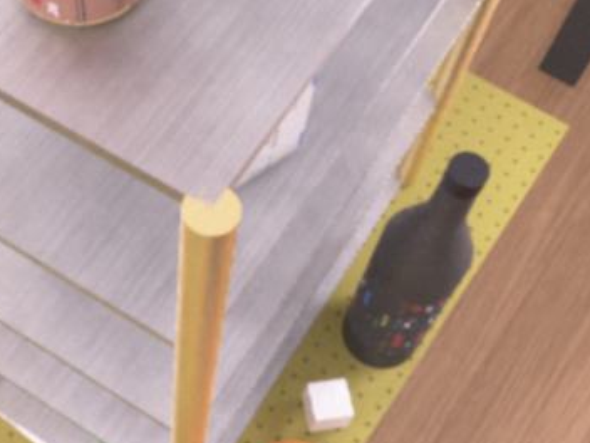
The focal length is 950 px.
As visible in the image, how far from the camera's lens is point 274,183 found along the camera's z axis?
1.674 feet

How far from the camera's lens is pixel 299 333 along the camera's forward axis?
935 millimetres

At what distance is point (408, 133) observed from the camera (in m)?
0.891

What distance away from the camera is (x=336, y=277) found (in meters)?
0.970

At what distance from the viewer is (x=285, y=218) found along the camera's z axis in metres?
0.501

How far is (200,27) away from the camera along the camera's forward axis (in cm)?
37.3

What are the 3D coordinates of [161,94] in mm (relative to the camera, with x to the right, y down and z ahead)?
(-50, -47, 355)

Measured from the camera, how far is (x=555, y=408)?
1962 mm

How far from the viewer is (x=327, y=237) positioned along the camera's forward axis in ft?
2.714

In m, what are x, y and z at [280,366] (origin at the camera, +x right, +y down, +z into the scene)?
(-0.014, 0.140, 0.915)

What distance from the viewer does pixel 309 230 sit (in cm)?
66.4
